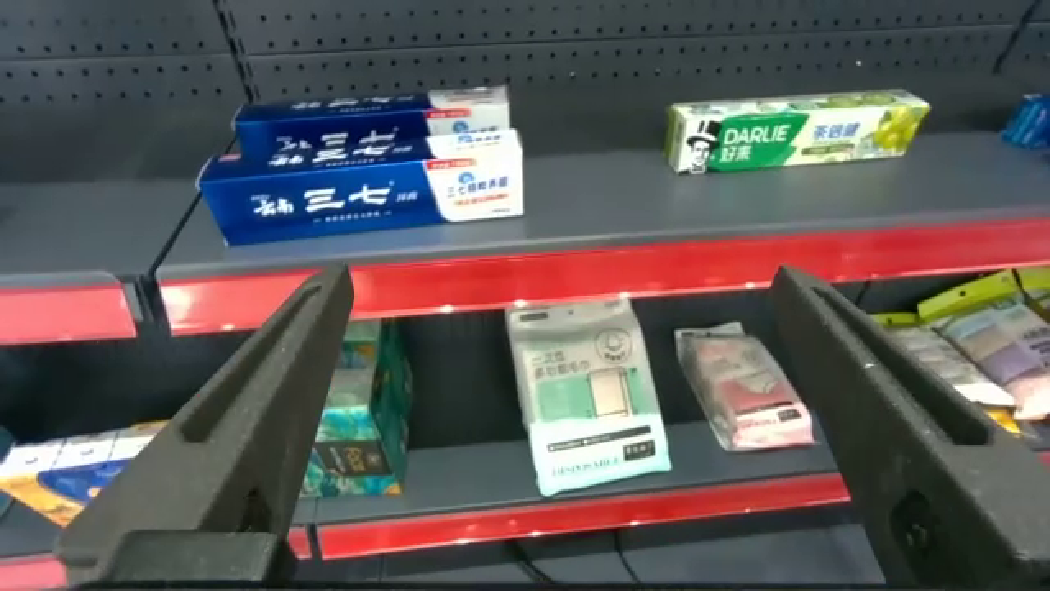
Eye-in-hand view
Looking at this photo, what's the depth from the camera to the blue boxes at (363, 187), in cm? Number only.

38.6

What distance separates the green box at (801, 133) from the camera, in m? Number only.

0.464

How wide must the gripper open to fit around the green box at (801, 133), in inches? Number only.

2.4

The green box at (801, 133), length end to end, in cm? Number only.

22.7

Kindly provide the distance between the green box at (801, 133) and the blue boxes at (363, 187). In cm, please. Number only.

36.8

